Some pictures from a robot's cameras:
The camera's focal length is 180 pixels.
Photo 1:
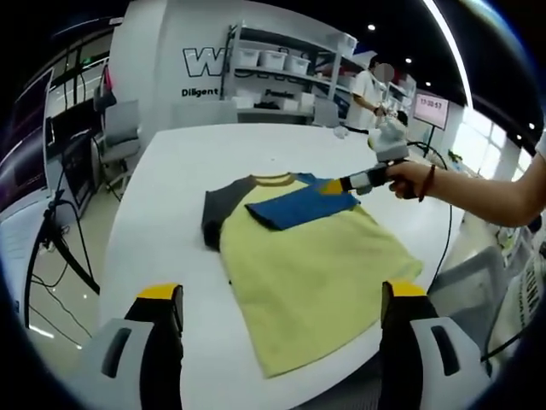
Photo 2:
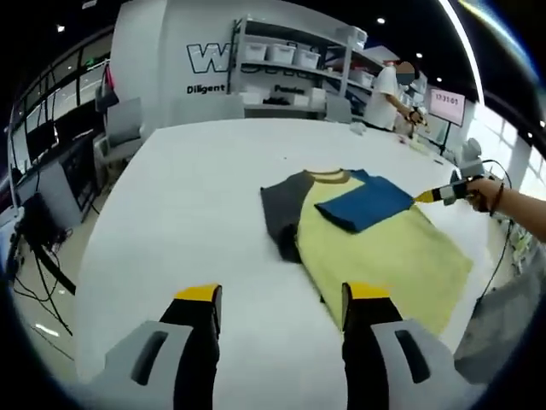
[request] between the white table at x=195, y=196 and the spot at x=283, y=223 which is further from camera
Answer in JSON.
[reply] {"value": "white table at x=195, y=196"}
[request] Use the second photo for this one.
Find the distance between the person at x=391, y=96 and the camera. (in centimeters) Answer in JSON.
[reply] {"value_cm": 112.3}
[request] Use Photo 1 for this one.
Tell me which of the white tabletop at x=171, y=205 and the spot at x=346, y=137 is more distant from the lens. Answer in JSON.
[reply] {"value": "spot at x=346, y=137"}
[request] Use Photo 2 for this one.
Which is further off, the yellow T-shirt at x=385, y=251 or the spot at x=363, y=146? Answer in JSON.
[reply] {"value": "spot at x=363, y=146"}
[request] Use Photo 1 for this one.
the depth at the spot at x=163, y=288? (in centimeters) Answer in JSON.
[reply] {"value_cm": 8.4}
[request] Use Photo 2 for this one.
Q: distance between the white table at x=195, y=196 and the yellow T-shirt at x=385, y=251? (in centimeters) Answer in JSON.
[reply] {"value_cm": 35.2}
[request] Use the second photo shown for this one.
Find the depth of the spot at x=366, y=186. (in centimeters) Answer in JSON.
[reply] {"value_cm": 40.9}
